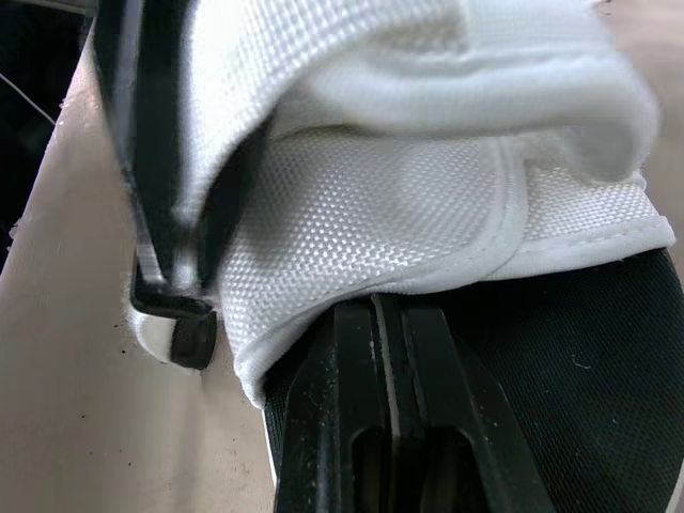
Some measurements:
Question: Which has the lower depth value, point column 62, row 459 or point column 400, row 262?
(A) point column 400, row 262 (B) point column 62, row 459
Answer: (A) point column 400, row 262

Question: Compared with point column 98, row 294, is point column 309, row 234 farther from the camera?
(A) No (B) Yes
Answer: (A) No

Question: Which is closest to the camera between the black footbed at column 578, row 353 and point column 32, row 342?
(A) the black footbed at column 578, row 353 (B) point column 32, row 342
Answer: (A) the black footbed at column 578, row 353

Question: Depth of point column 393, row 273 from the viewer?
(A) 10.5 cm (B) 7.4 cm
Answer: (B) 7.4 cm

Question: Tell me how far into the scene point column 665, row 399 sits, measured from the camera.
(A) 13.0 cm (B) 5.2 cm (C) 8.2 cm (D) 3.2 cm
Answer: (C) 8.2 cm

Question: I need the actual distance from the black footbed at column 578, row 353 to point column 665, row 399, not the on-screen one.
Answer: 1.7 cm

